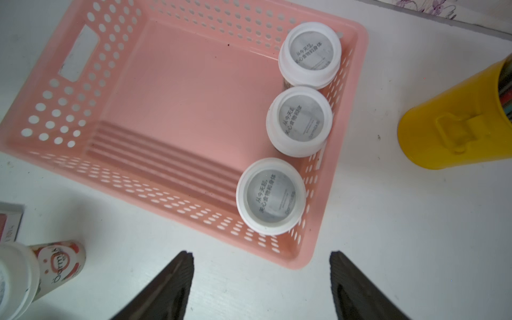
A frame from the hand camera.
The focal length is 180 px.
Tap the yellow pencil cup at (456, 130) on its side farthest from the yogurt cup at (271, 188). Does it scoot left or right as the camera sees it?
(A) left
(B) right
A
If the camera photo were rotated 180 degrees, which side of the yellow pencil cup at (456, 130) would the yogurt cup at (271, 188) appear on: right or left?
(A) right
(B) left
A
